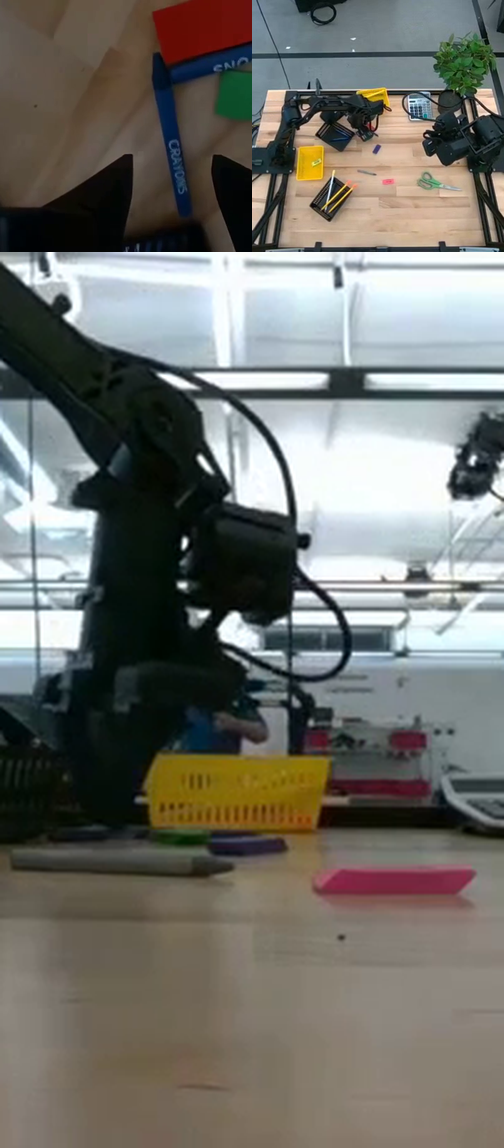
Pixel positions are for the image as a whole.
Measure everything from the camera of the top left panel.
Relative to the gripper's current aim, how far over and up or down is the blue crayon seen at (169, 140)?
Left 0.004 meters, up 0.013 meters.
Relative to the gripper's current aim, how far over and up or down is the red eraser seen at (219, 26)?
Right 0.014 meters, up 0.062 meters.
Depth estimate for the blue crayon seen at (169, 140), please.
0.107 meters.
